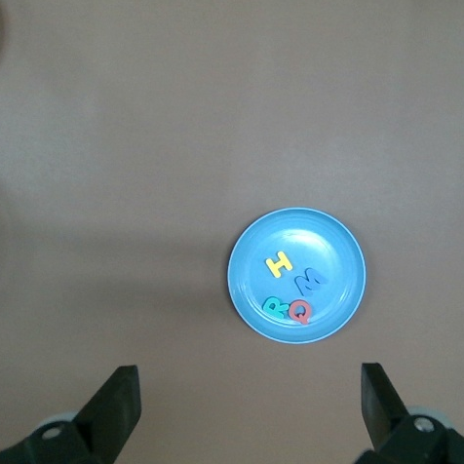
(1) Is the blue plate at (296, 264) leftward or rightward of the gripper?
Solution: To bring the tool in line with the blue plate, nudge it right.
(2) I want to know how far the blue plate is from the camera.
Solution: The blue plate is at a depth of 21.8 inches.
